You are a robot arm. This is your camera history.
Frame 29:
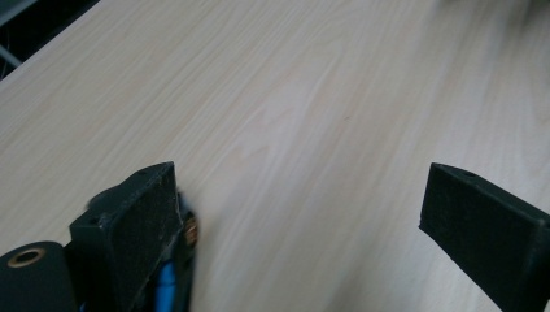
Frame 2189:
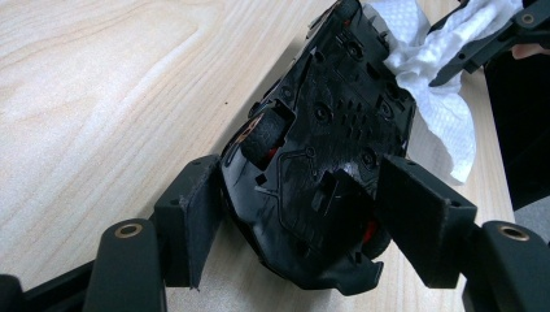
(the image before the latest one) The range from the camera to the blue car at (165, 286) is 16.8 cm.
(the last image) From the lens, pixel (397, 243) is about 8.3 cm away.
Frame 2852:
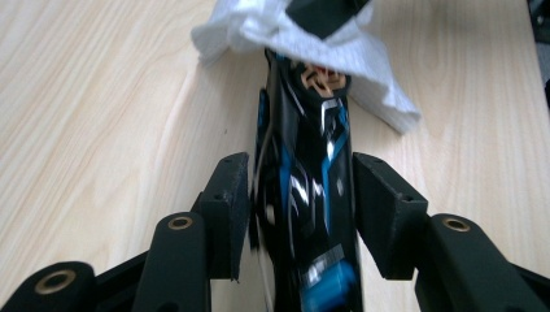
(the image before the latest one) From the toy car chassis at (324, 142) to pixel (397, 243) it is 3.7 cm.
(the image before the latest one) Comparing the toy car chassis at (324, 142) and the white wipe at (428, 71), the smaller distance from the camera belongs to the toy car chassis.
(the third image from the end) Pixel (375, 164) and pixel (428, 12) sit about 17.3 cm from each other.
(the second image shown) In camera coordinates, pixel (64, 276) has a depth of 5.7 cm.
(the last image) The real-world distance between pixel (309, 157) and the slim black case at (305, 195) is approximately 1.2 cm.
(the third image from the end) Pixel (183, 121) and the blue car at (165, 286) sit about 14.1 cm from each other.
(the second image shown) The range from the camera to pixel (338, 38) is 10.6 cm.
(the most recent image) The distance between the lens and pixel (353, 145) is 16.4 cm.
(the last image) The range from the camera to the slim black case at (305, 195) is 8.2 cm.
